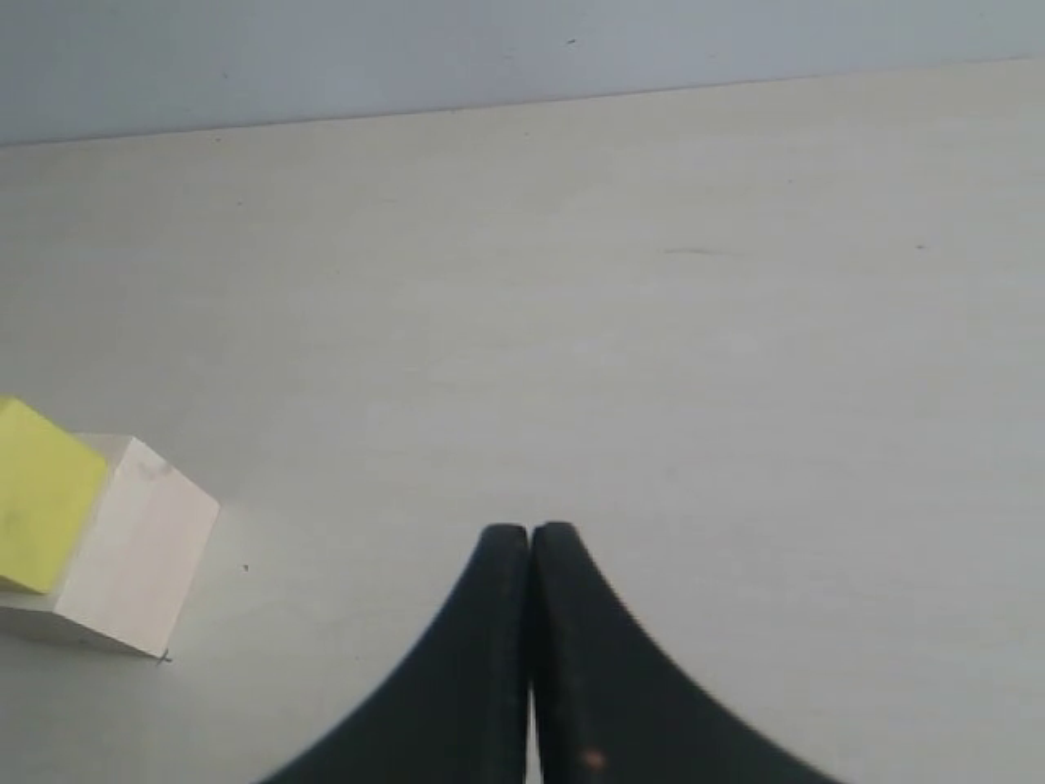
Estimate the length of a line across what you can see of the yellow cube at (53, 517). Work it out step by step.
Actual span ~ 6.5 cm
Opposite edges: (53, 425), (53, 585)
Apparent span = 585 - 425 = 160 px
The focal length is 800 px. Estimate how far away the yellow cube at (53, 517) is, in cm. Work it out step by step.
Depth = focal length * actual span / apparent span = 800 * 6.5 / 160 = 32.5 cm
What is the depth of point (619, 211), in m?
0.497
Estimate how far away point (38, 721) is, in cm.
39.1
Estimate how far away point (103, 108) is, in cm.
62.5
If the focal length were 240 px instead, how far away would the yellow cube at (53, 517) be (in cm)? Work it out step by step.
Depth = focal length * actual span / apparent span = 240 * 6.5 / 160 = 9.8 cm
